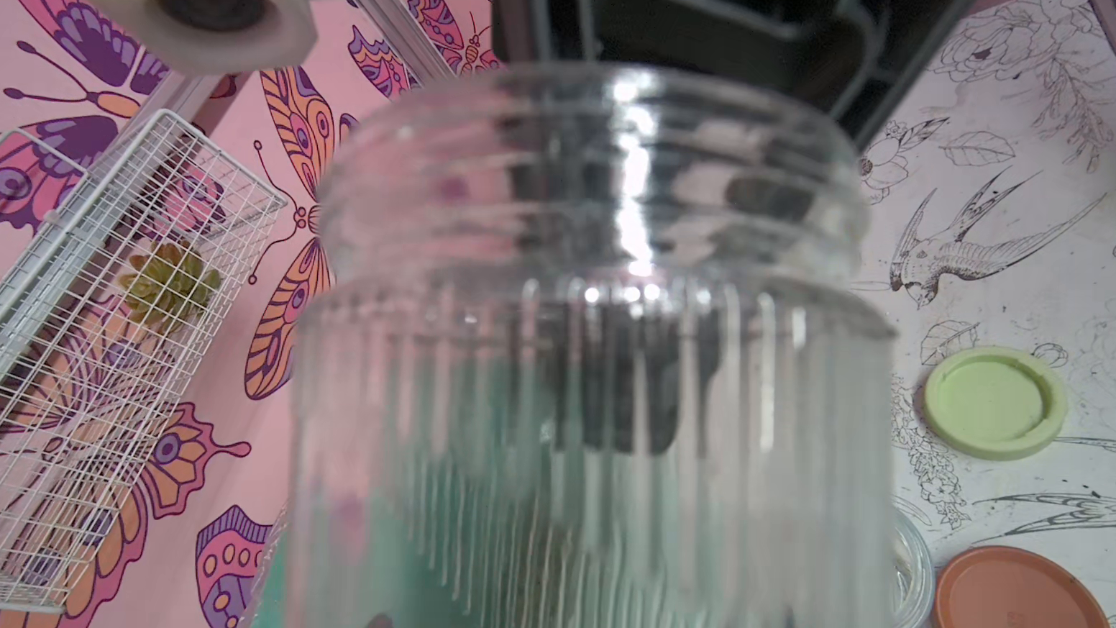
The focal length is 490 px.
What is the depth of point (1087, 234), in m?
0.380
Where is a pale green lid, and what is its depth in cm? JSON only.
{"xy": [994, 396], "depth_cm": 35.9}
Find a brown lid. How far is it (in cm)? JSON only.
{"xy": [1019, 620], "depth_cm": 29.3}
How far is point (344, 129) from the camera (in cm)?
60.7
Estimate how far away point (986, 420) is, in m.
0.355
